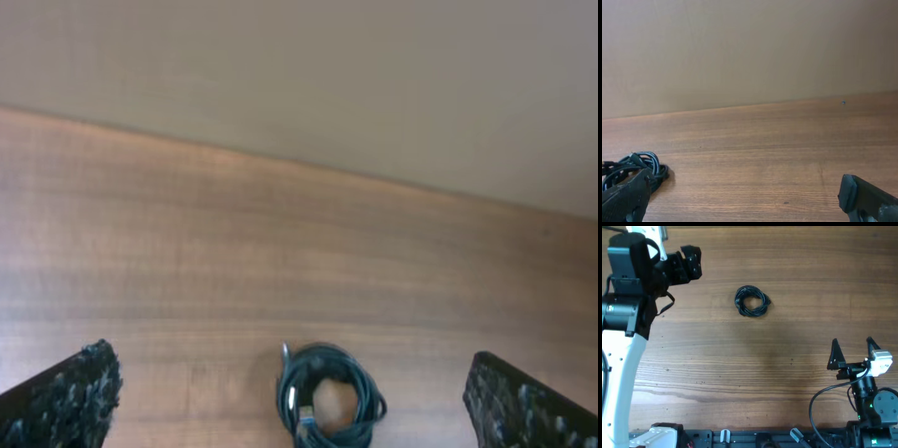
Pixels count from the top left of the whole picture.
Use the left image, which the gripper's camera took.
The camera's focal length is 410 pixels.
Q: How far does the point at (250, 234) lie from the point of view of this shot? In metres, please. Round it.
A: About 0.50 metres.
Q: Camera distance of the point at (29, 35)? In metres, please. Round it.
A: About 0.39 metres.
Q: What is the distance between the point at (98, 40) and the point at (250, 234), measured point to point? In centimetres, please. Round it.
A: About 26 centimetres.
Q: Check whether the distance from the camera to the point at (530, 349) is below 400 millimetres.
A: No.
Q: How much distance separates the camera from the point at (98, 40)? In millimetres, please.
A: About 404 millimetres.
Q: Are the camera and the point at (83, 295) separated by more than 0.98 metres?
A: No.
